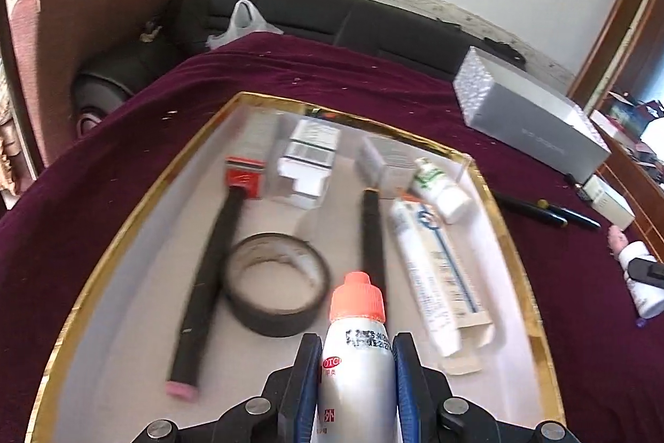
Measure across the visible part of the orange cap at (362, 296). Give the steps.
Physical span ≈ 1.9 cm
Edges: (332, 296), (382, 297)
Span in the image = √((382 - 332)² + (297 - 296)²) = 50 px
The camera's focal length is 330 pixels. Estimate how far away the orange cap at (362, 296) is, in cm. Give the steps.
Distance from the camera = focal length × physical span / span in the image = 330 × 1.9 / 50 = 12.5 cm
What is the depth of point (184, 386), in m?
0.118
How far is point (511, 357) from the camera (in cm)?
18.3
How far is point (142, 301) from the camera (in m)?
0.146
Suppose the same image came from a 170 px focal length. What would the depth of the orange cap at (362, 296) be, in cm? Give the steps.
Distance from the camera = focal length × physical span / span in the image = 170 × 1.9 / 50 = 6.5 cm
